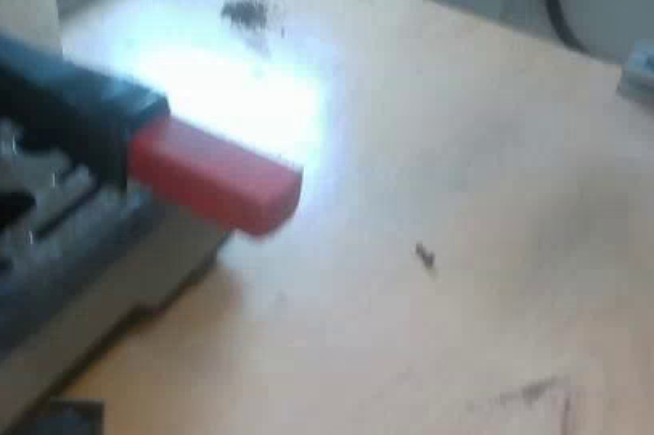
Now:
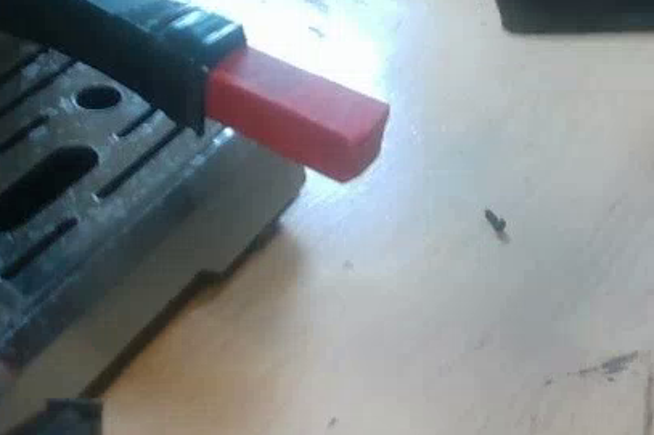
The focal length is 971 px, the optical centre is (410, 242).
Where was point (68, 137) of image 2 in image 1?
[6, 181]
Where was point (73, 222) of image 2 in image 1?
[8, 262]
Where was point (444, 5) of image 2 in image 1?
[382, 49]
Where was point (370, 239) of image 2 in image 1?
[303, 274]
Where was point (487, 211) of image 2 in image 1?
[418, 246]
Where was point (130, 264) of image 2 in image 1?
[64, 299]
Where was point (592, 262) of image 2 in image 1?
[515, 294]
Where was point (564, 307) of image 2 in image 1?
[488, 337]
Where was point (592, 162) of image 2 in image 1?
[518, 200]
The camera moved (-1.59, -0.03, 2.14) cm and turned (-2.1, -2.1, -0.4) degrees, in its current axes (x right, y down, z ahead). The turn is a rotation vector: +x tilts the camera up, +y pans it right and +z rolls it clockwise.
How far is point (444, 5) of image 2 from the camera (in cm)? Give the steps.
In image 1: (382, 49)
Lens distortion: small
Corrected for the turn = (382, 49) rotated by (2.1, 2.1, 0.4) degrees = (419, 12)
Disparity in x = 419 - 444 = -25 px
Pixels from centre = 419 - 410 = 9 px
Depth = (focal length · move right - pixels from centre · move ahead) / disparity = (971 · (-1.59) - 9 · 2.14) / (-25) = (-1543.89 - 19.26) / (-25) = -1563.15 / (-25) = 62.5 cm
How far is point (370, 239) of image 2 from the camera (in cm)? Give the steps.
In image 1: (303, 274)
Lens distortion: small
Corrected for the turn = (303, 274) rotated by (2.1, 2.1, 0.4) degrees = (339, 238)
Disparity in x = 339 - 370 = -31 px
Pixels from centre = 339 - 410 = -71 px
Depth = (focal length · move right - pixels from centre · move ahead) / disparity = (971 · (-1.59) - (-71) · 2.14) / (-31) = (-1543.89 - (-151.94)) / (-31) = -1391.95 / (-31) = 44.9 cm
